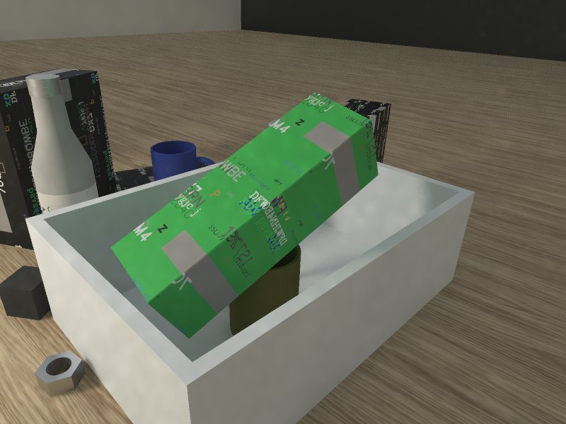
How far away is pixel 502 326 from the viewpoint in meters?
0.455

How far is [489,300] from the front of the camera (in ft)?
1.618

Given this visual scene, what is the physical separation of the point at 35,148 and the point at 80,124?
17.4 centimetres

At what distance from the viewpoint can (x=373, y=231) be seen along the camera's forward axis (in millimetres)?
579

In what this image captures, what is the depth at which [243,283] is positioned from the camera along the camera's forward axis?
0.351m

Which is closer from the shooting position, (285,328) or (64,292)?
(285,328)

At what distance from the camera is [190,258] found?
306 mm

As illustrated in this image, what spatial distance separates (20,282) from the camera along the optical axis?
1.434 ft

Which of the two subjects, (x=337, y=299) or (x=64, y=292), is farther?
(x=64, y=292)

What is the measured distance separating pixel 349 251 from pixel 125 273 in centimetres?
28.5

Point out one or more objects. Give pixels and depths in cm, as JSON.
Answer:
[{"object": "block", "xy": [25, 294], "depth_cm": 42.9}]

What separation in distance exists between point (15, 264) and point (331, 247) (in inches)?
15.93

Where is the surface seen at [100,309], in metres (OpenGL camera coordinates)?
(-0.131, -0.070, -0.304)

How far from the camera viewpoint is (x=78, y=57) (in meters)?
2.154

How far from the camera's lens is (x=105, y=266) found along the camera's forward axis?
45.4 cm

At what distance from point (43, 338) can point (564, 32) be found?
3107 millimetres

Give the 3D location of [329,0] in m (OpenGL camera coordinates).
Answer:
(0.379, 1.734, -3.468)

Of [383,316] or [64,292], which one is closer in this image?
[64,292]
